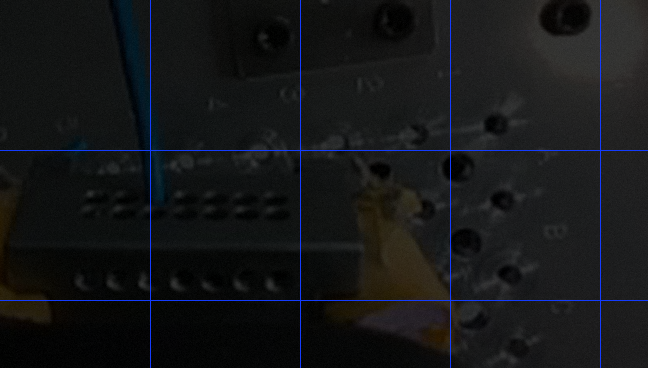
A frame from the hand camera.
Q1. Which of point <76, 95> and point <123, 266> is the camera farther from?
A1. Point <76, 95>

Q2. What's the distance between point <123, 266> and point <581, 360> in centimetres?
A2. Roughly 19 cm

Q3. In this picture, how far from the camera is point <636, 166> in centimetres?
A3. Roughly 26 cm

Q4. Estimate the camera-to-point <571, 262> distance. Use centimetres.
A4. Roughly 27 cm

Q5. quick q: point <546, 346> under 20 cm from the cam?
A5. No

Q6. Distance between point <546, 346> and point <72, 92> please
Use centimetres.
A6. Roughly 14 cm

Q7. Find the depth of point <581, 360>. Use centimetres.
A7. Roughly 27 cm

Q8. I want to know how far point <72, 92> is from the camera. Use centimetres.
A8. Roughly 25 cm

